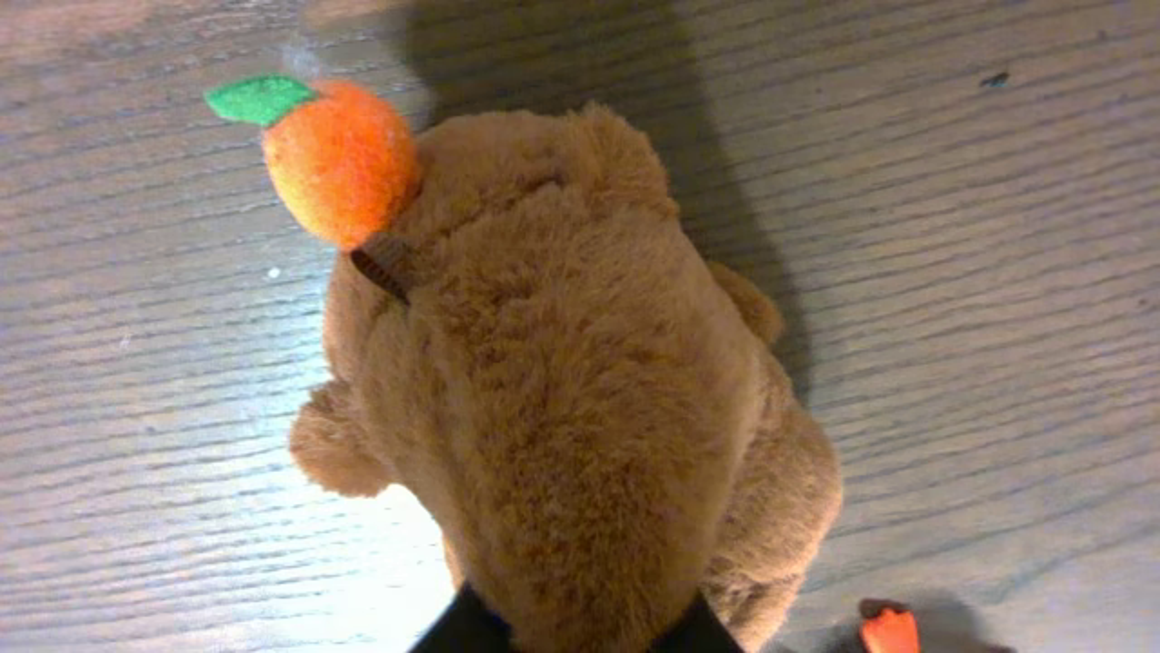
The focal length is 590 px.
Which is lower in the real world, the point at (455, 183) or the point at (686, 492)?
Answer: point at (455, 183)
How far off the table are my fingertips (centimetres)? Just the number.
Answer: 5.2
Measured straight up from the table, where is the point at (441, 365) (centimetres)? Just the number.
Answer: 5.6
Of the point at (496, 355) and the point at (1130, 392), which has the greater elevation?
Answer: point at (496, 355)
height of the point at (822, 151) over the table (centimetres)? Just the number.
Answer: 0.0
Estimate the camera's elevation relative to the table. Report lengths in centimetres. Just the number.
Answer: 12.7
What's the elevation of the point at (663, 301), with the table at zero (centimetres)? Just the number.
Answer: 5.0
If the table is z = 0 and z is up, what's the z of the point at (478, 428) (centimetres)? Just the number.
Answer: 6.3
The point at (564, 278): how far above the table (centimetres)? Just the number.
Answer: 4.9
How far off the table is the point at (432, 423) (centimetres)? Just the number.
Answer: 5.9
